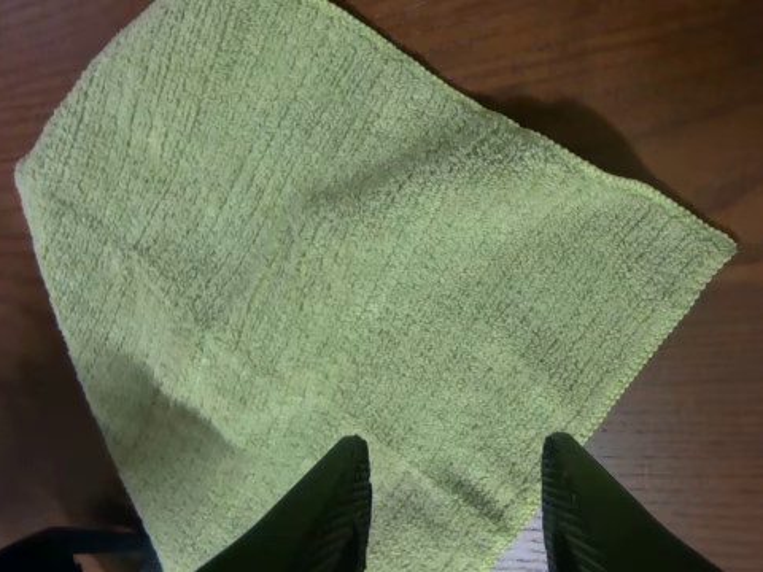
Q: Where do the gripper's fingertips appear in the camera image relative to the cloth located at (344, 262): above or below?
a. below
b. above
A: a
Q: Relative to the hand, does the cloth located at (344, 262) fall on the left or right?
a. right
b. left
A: b
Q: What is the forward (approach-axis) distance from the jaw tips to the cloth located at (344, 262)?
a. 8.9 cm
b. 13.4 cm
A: b
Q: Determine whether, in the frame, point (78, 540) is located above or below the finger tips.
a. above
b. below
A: b
